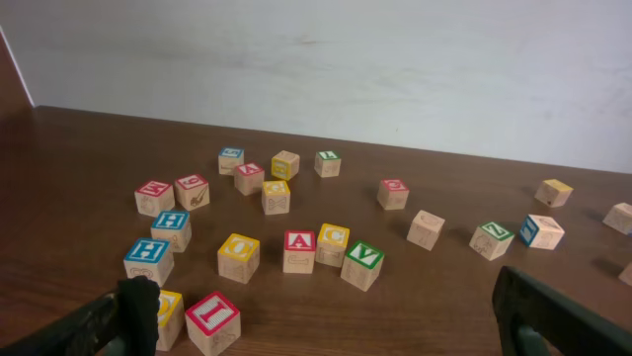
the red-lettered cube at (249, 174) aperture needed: 4 centimetres
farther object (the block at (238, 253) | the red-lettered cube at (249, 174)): The red-lettered cube
